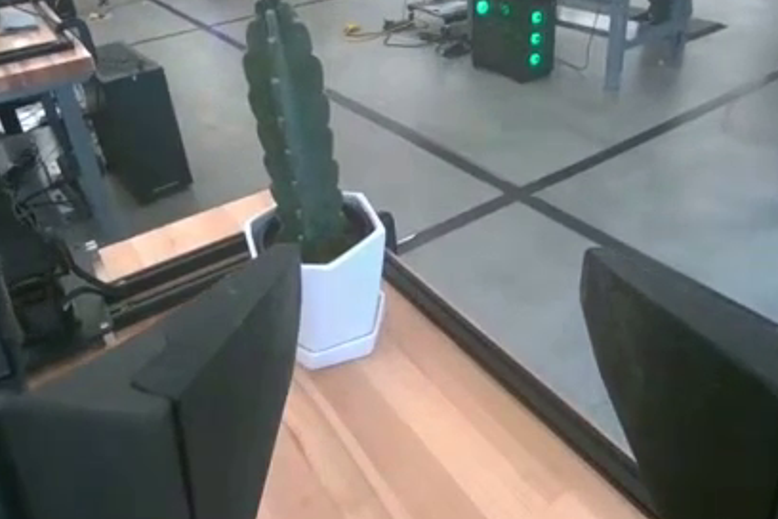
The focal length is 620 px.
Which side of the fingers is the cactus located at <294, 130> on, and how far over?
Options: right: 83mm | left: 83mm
left: 83mm
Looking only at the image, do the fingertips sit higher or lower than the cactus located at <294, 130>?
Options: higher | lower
lower
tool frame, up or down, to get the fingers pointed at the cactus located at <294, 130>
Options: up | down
down
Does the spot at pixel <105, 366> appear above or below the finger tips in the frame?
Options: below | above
below
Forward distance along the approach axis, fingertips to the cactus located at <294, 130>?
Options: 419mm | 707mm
419mm
